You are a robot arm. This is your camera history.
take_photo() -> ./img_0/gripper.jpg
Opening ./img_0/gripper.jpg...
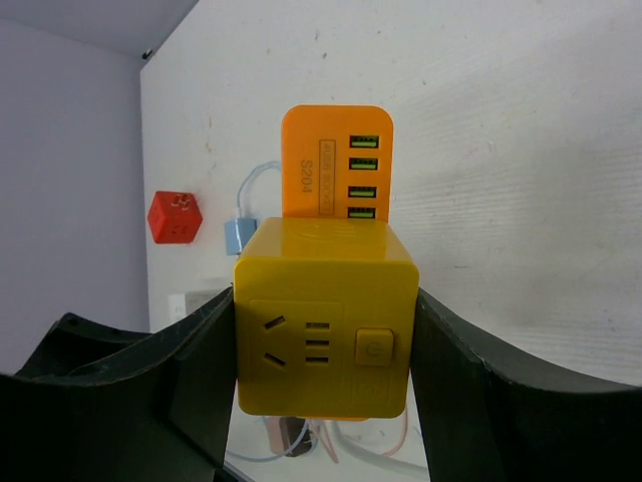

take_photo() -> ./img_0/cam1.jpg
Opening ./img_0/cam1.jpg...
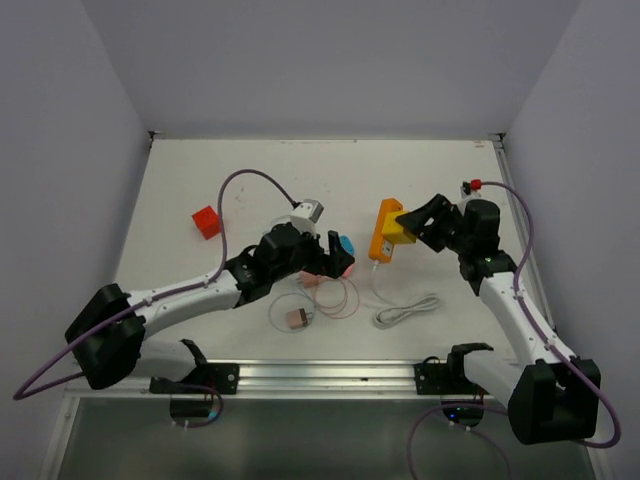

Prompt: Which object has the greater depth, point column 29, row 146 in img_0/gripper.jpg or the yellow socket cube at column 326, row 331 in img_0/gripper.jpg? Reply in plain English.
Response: Between point column 29, row 146 in img_0/gripper.jpg and the yellow socket cube at column 326, row 331 in img_0/gripper.jpg, the greater distance from the camera belongs to point column 29, row 146 in img_0/gripper.jpg.

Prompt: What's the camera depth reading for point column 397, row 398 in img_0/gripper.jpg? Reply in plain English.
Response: Judging by eye, point column 397, row 398 in img_0/gripper.jpg is 13.1 centimetres from the camera.

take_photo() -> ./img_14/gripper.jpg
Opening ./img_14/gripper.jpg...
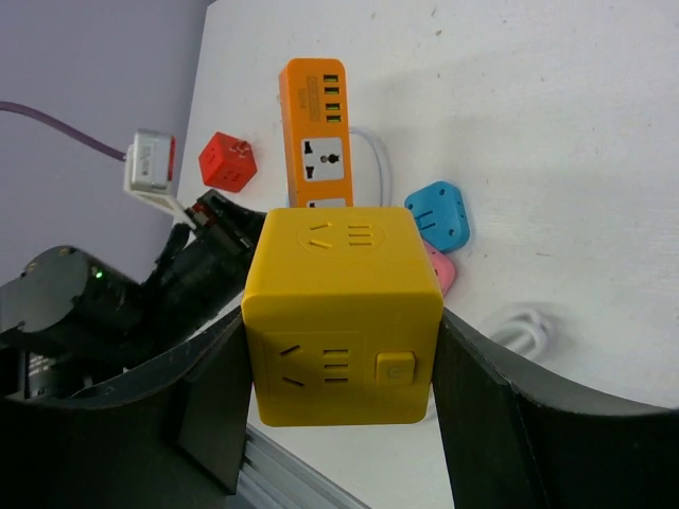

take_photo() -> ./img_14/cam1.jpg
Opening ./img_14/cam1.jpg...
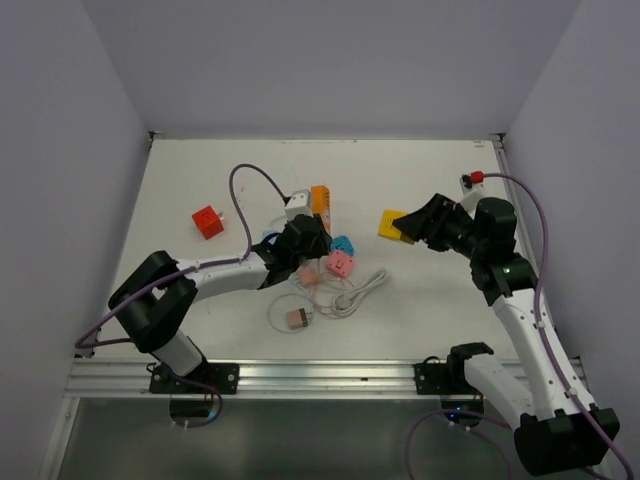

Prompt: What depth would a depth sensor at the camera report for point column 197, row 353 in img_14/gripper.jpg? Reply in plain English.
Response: The range from the camera to point column 197, row 353 in img_14/gripper.jpg is 9.6 centimetres.

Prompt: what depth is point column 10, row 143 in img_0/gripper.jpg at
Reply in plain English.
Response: Point column 10, row 143 in img_0/gripper.jpg lies at roughly 69.6 centimetres from the camera.

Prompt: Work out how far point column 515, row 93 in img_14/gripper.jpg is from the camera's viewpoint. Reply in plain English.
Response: Point column 515, row 93 in img_14/gripper.jpg lies at roughly 36.0 centimetres from the camera.

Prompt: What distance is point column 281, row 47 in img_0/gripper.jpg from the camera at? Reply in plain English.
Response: Along the camera's viewing axis, point column 281, row 47 in img_0/gripper.jpg is 44.8 centimetres out.

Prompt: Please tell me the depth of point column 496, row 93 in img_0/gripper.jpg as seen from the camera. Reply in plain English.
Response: From where the picture was taken, point column 496, row 93 in img_0/gripper.jpg is about 26.6 centimetres away.

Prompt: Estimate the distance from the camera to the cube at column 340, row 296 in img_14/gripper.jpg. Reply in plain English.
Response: The distance from the camera to the cube at column 340, row 296 in img_14/gripper.jpg is 11.4 centimetres.

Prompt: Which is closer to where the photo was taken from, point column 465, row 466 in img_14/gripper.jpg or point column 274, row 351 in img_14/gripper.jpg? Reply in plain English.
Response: Between point column 465, row 466 in img_14/gripper.jpg and point column 274, row 351 in img_14/gripper.jpg, the one more in the foreground is point column 465, row 466 in img_14/gripper.jpg.

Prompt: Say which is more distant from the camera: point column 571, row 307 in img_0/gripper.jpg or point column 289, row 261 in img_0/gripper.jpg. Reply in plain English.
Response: Ranking point column 571, row 307 in img_0/gripper.jpg and point column 289, row 261 in img_0/gripper.jpg by depth, the farther comes out as point column 571, row 307 in img_0/gripper.jpg.

